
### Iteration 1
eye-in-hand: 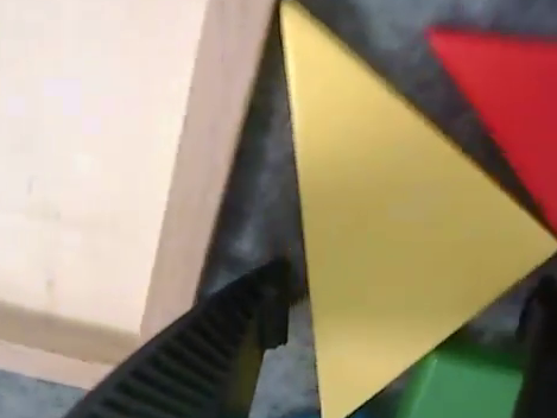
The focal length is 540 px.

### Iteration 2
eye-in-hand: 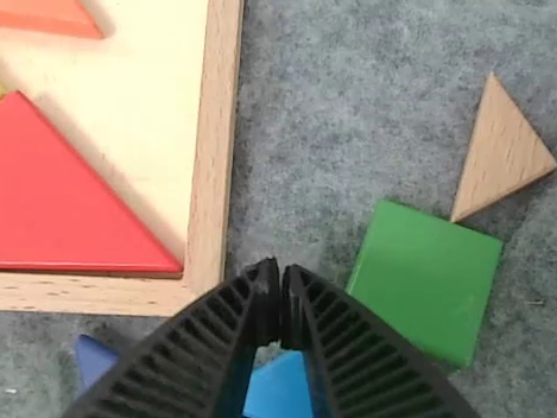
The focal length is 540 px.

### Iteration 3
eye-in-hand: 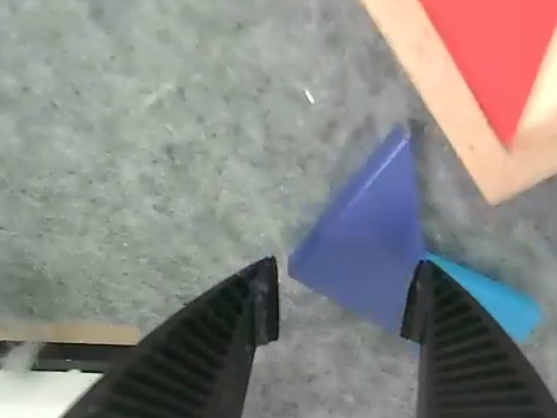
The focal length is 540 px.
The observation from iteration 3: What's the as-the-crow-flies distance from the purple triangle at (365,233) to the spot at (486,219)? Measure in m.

0.035 meters

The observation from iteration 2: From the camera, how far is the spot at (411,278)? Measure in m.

0.143 meters

